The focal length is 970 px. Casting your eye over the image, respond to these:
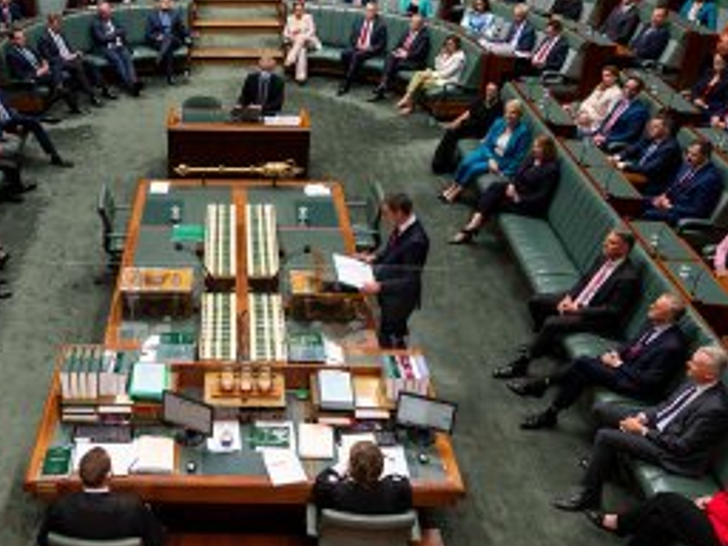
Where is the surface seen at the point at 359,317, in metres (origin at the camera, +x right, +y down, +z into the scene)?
(-0.04, 0.31, 6.88)

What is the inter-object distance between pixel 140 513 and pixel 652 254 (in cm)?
421

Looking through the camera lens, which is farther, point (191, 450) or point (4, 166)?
point (4, 166)

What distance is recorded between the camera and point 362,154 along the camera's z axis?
1130 centimetres

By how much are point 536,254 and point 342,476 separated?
3.83m

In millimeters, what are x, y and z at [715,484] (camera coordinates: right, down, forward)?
(1913, 1166, 5765)

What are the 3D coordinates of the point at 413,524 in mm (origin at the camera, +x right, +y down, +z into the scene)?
(231, 1225, 4865)

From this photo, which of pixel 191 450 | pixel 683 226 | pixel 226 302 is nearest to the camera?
pixel 191 450

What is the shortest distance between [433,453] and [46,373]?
3054 mm

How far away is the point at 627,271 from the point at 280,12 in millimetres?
9636

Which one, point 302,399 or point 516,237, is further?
point 516,237

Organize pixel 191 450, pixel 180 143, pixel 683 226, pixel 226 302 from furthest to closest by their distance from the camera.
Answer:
1. pixel 180 143
2. pixel 683 226
3. pixel 226 302
4. pixel 191 450

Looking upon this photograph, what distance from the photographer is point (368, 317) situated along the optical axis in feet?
22.6

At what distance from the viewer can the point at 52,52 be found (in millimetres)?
11823

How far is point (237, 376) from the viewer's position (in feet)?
18.7

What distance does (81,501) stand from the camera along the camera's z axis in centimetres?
447

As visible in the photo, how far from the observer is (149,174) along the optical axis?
34.3ft

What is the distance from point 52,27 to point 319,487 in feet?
28.9

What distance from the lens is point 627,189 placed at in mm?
8199

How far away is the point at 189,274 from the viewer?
680cm

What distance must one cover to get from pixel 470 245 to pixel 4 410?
464 centimetres

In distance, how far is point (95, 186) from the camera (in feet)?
33.0

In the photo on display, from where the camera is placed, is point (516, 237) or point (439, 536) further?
point (516, 237)
